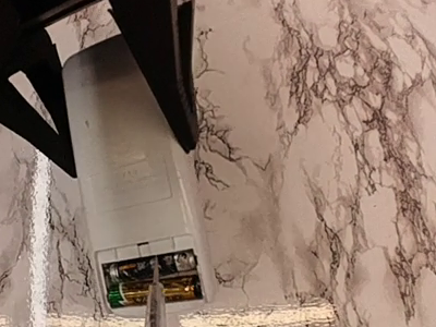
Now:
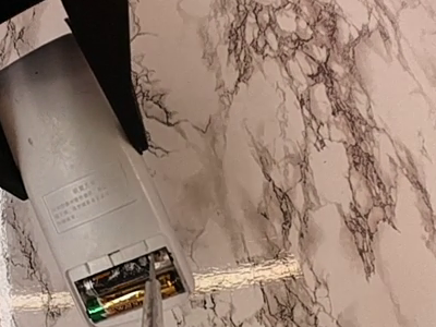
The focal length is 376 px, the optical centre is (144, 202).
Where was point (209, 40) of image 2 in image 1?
[272, 81]
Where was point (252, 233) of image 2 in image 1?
[301, 270]
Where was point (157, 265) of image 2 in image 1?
moved
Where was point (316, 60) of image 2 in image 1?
[371, 106]
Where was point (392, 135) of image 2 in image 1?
out of view
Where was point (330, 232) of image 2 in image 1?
[375, 274]
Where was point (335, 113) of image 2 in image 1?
[386, 159]
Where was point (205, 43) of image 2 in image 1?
[268, 83]
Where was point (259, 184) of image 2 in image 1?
[312, 223]
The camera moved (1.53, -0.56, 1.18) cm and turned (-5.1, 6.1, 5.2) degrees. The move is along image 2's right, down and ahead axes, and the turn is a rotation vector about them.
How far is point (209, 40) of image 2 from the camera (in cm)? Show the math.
In image 1: (272, 81)
Lens distortion: too large to triangulate
Depth ≈ 31.9 cm
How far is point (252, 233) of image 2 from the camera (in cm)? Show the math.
In image 1: (301, 270)
Lens distortion: too large to triangulate
Depth ≈ 28.8 cm
